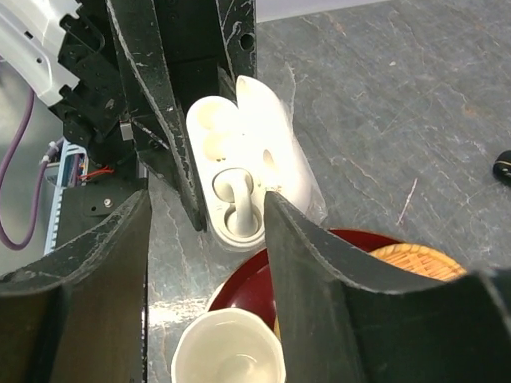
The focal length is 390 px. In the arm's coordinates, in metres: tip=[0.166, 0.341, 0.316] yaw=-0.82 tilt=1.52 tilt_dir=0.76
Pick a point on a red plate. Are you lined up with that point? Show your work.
Red plate: at (247, 291)
Spot straight below the gripper: (209, 206)
Offset right in the image ≈ 0.005 m
Offset up in the image ≈ 0.057 m (measured parallel to the ground, though from here the point appears below the landing spot)
Image right, in the arm's axes = (cos(yaw), sin(yaw)) = (cos(-0.82), sin(-0.82)) = (0.682, -0.731)
Image up, in the arm's axes = (-sin(yaw), cos(yaw)) = (0.731, 0.682)
Move = offset right * image right + offset up * image up = 0.005 * (0.682, -0.731) + 0.057 * (0.731, 0.682) = (0.045, 0.035) m
New position = tip + move = (0.166, 0.341) + (0.045, 0.035) = (0.211, 0.376) m
Length of the move = sqrt(0.045^2 + 0.035^2) = 0.057 m
Lined up (within 0.02 m)? 0.057 >= 0.02, so no
